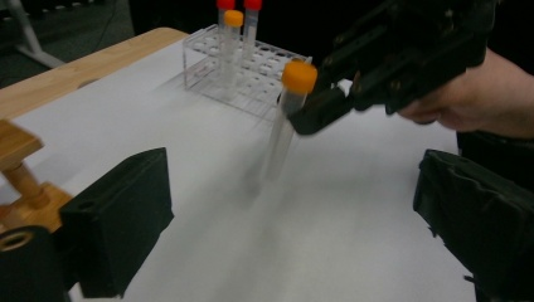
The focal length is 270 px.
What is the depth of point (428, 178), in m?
0.08
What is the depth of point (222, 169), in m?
0.30
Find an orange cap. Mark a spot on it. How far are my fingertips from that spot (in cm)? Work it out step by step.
Where the fingertips would meet: pixel (292, 167), depth ~ 11.2 cm
Orange cap: pixel (299, 76), depth ~ 16.4 cm
Ahead = object depth - fingertip depth = 16.4 - 11.2 = 5.2 cm
Right of the fingertips ~ 0.9 cm
Down from the fingertips ~ -5.2 cm
Straight-line distance = sqrt(ahead**2 + right**2 + down**2) = sqrt(5.2**2 + 0.9**2 + (-5.2)**2) = 7.4 cm
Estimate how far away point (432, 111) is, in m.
0.22
